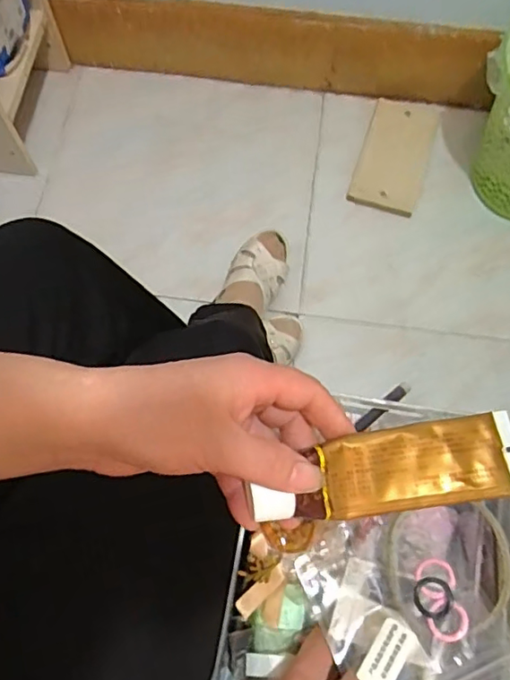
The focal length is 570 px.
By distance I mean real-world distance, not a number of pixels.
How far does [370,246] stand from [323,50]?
40.2 centimetres

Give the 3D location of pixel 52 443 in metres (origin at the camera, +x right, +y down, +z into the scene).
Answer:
(-0.091, 0.046, 0.254)

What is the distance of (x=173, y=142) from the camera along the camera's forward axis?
111.2cm

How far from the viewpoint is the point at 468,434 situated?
0.309 m

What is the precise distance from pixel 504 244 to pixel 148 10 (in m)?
0.787

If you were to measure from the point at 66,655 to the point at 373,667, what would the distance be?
17.8 cm

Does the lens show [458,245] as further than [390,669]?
Yes

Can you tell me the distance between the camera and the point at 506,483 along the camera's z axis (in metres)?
0.304

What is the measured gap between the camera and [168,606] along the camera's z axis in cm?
34.6

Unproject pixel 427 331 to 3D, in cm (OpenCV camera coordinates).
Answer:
(29.2, -1.5, 96.5)

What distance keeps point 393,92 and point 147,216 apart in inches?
22.20

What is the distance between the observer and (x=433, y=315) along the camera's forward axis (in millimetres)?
981

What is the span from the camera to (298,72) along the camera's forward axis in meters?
1.165

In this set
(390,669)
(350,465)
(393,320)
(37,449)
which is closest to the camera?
(37,449)

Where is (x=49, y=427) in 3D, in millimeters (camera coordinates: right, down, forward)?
(-90, 39, 249)

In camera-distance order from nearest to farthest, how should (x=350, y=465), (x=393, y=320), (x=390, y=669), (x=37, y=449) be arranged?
1. (x=37, y=449)
2. (x=350, y=465)
3. (x=390, y=669)
4. (x=393, y=320)

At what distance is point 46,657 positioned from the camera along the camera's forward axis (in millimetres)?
307

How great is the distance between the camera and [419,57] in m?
1.084

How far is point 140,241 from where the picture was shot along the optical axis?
992 millimetres

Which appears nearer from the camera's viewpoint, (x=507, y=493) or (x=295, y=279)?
(x=507, y=493)

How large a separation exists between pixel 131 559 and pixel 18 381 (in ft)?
0.522

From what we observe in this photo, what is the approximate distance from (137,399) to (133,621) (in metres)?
0.165

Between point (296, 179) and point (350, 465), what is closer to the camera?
point (350, 465)
